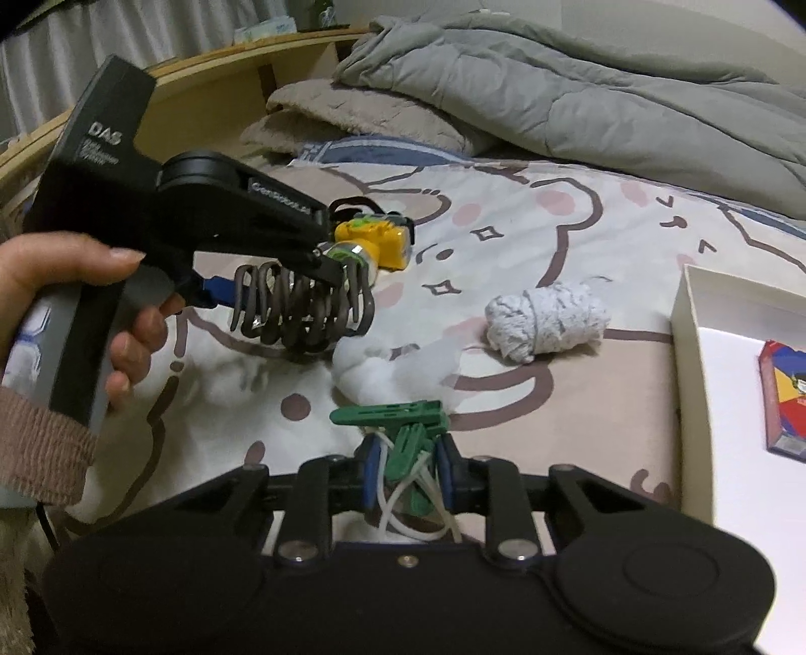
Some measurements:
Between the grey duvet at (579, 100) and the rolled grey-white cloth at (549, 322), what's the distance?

55.1 centimeters

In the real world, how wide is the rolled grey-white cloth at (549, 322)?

4.3 centimeters

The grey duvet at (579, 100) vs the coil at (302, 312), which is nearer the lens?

the coil

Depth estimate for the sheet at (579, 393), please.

21.0 centimeters

